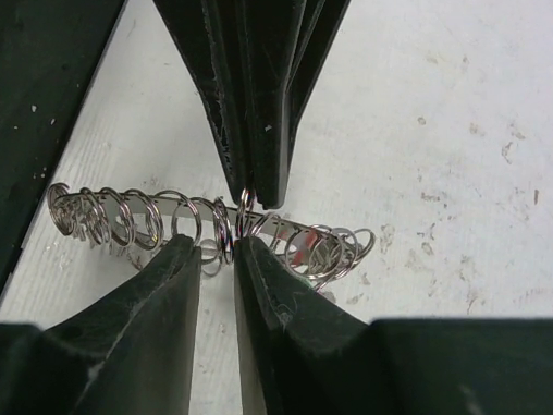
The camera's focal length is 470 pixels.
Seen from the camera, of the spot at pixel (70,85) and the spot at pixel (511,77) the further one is the spot at pixel (511,77).
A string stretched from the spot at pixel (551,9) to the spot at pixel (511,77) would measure 99 millimetres.
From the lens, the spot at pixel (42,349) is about 37 millimetres away.
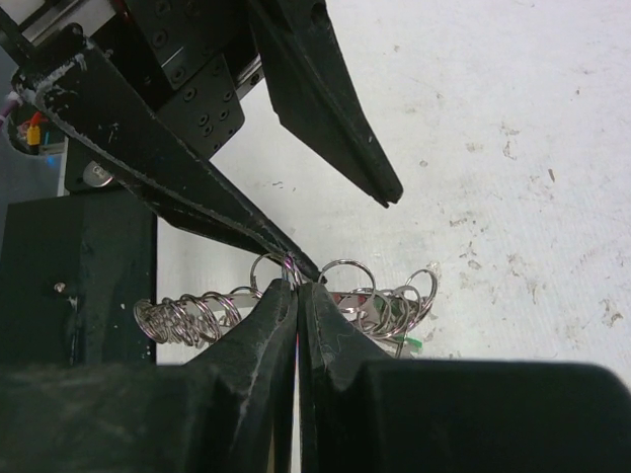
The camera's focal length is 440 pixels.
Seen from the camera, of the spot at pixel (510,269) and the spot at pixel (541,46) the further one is the spot at pixel (541,46).
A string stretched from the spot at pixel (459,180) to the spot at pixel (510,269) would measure 87 millimetres.
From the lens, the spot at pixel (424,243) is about 364 millimetres away.
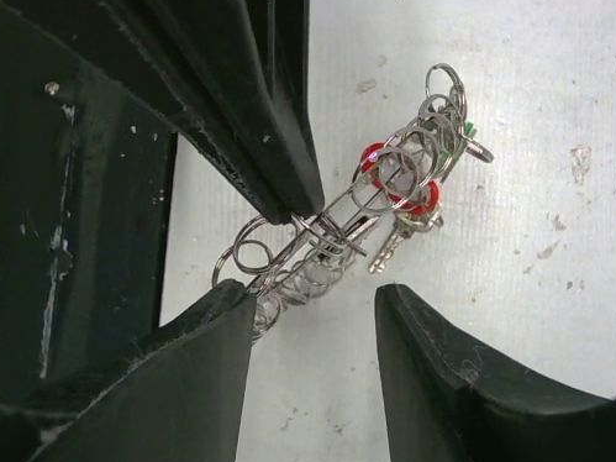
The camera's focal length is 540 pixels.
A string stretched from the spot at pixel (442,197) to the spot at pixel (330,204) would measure 62 millimetres.
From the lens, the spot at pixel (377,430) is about 287 millimetres away.
